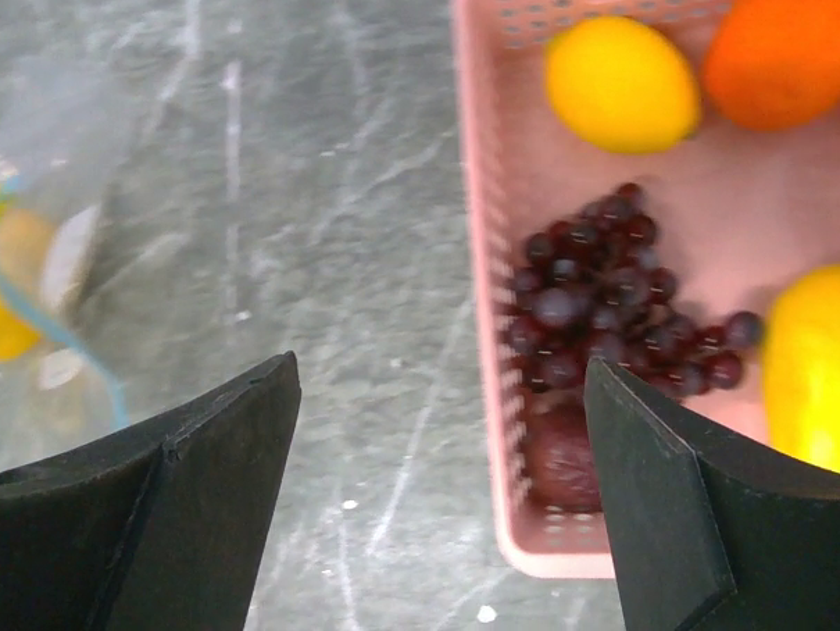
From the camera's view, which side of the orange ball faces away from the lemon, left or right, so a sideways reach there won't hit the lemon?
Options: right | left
right
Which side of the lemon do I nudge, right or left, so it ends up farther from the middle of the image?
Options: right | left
left
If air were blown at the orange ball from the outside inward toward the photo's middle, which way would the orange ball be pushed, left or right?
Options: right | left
left
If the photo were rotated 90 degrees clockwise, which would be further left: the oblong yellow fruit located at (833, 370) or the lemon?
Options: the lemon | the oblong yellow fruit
the oblong yellow fruit
